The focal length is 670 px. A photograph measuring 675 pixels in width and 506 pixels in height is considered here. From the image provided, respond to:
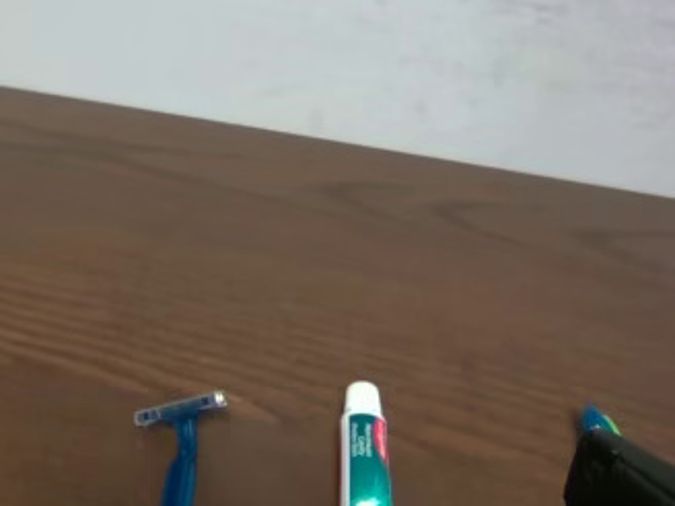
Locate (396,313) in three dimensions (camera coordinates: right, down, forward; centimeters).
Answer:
(3.3, 3.6, 41.6)

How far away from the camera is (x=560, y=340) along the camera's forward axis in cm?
42.3

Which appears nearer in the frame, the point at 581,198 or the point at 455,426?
the point at 455,426

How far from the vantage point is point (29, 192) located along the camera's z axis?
0.463 meters

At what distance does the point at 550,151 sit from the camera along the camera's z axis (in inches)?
24.28

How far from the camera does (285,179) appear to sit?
1.780 feet

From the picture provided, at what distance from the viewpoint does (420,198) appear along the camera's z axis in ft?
1.807

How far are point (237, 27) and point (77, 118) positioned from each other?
0.168m

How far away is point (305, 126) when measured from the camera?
2.044ft

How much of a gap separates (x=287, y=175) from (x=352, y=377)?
23.4cm

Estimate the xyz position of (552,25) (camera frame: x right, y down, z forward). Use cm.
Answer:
(16.9, -18.2, 55.9)

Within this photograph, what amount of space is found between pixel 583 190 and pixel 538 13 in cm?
15.7

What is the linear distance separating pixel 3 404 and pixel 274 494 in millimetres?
135

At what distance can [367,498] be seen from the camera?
275 millimetres

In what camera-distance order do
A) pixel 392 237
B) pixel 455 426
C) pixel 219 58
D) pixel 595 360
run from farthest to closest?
1. pixel 219 58
2. pixel 392 237
3. pixel 595 360
4. pixel 455 426

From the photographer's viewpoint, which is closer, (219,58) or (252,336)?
(252,336)

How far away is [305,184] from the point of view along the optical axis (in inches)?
21.29

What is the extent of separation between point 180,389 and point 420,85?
0.371m

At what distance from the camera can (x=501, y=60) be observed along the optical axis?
1.891 ft

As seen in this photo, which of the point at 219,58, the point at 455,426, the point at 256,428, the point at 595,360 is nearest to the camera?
the point at 256,428

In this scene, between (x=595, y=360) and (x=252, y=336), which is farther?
(x=595, y=360)

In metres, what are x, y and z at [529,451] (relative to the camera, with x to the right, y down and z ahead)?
(0.090, 0.095, 0.341)

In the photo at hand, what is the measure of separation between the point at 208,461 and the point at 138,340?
0.291 feet
